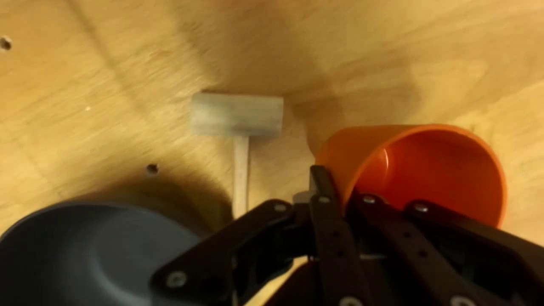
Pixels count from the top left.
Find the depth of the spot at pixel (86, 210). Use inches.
9.9 inches
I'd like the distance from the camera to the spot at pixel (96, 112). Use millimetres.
244 millimetres
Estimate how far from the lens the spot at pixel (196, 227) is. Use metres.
0.216 metres
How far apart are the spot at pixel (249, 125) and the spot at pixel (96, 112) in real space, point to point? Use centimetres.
12.3 centimetres
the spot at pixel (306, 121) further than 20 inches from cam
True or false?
False
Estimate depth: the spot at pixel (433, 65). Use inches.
9.3 inches
